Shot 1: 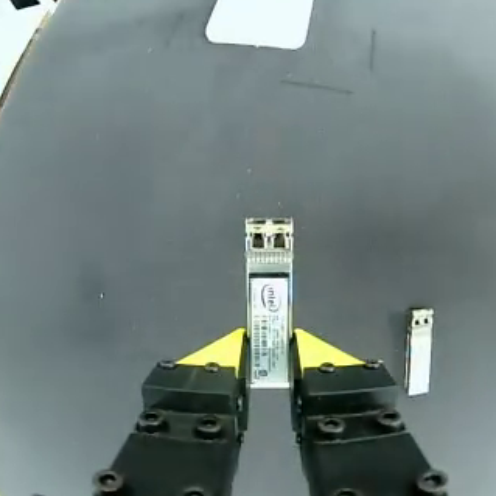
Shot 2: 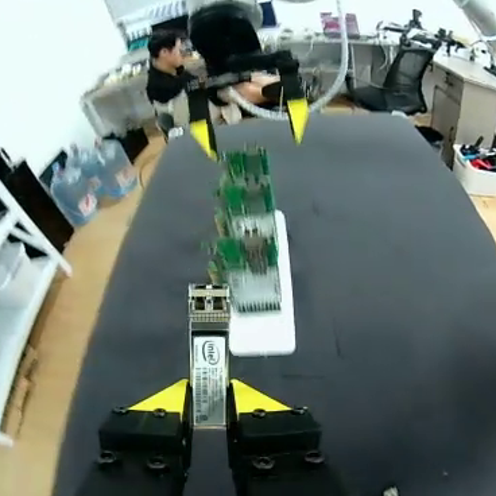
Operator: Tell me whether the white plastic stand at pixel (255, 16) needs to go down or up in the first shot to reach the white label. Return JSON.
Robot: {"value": "down"}
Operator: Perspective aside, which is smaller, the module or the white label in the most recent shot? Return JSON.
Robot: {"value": "white label"}
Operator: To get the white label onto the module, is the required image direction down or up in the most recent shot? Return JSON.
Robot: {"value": "up"}
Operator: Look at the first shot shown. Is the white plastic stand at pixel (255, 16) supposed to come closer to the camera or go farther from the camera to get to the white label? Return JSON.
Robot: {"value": "closer"}
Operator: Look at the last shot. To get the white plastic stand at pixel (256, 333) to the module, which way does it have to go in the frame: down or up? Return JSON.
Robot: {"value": "up"}
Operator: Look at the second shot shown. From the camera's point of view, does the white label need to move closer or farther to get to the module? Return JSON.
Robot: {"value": "farther"}
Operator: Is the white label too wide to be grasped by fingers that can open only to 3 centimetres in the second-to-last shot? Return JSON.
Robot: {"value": false}
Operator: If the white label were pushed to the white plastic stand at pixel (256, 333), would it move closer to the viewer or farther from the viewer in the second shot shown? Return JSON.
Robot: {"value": "farther"}
